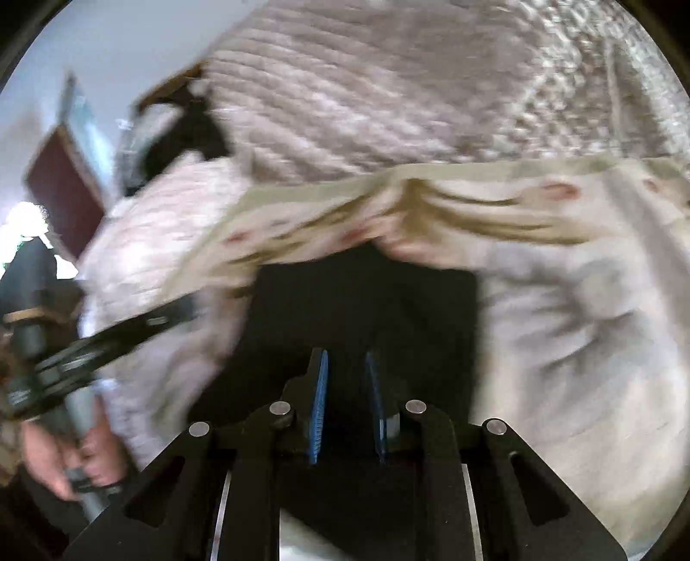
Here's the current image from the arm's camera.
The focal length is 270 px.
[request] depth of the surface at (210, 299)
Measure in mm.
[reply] The camera is 330 millimetres from the surface at (210, 299).
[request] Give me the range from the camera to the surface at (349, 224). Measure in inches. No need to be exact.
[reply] About 13 inches from the camera.
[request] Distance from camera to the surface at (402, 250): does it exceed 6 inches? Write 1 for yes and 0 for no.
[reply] 1
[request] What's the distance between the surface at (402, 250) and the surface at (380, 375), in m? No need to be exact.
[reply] About 0.18 metres.
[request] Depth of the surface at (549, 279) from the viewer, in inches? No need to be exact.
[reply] I'd estimate 7 inches.
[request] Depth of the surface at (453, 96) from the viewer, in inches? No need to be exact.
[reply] I'd estimate 12 inches.
